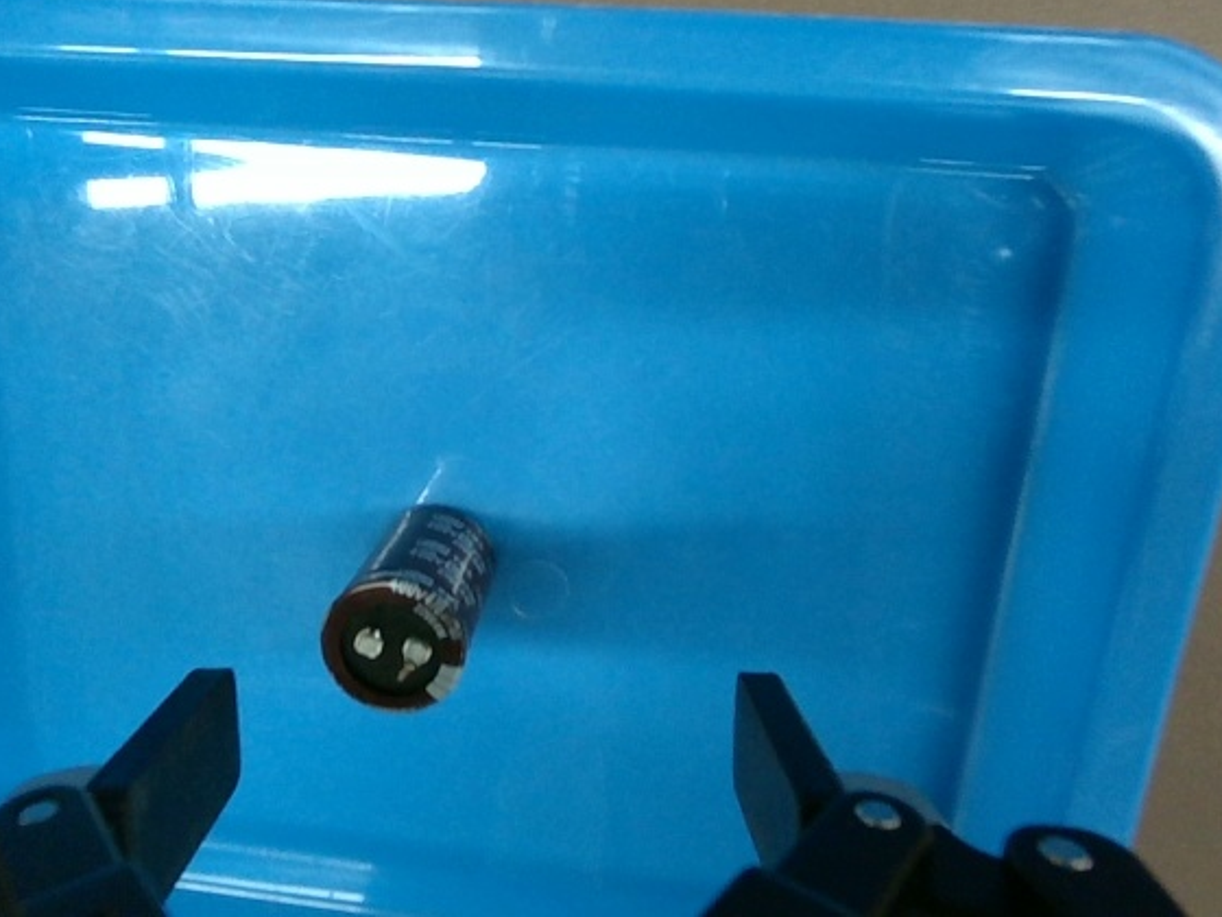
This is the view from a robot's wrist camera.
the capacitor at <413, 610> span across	3 cm
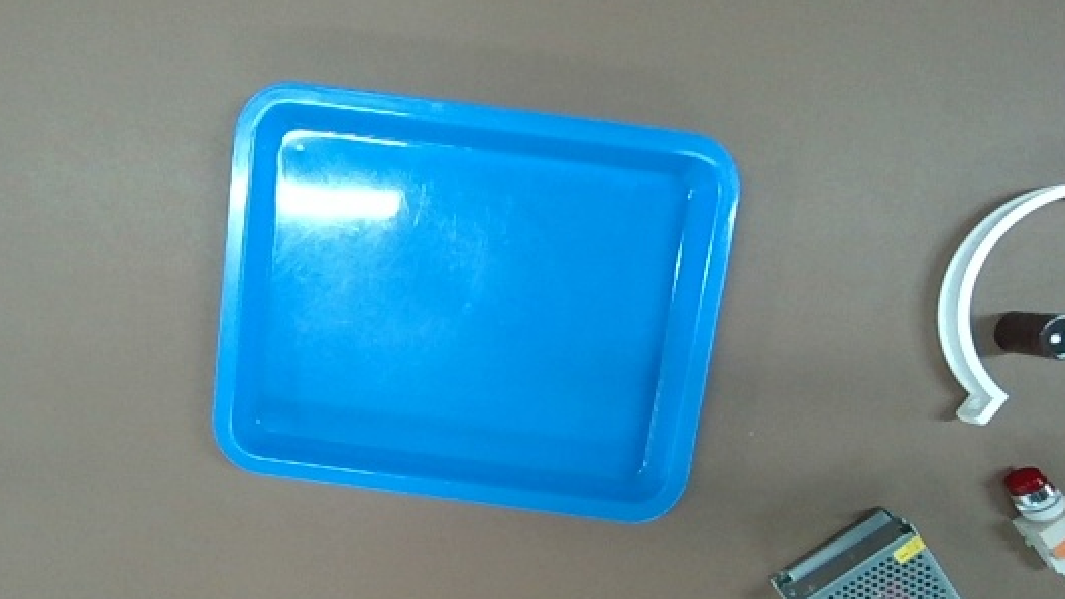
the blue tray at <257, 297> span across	33 cm
